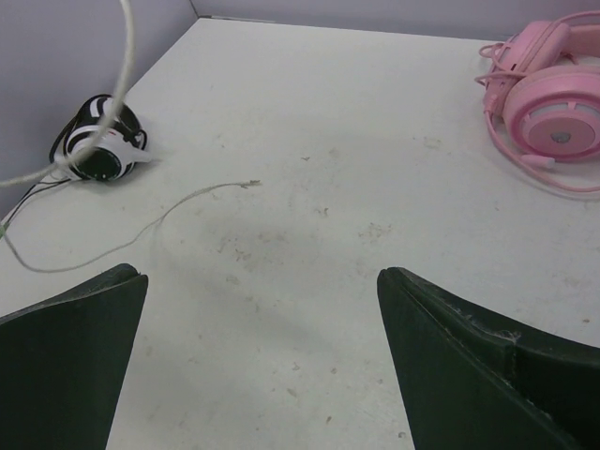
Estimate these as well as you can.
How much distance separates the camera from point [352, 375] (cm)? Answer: About 38.3 cm
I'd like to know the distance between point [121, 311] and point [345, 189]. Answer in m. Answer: About 0.405 m
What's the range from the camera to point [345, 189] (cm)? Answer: About 50.8 cm
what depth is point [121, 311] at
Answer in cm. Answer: About 12.5 cm
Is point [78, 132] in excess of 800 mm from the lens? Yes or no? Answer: No
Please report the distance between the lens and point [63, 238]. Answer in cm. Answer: About 59.2 cm
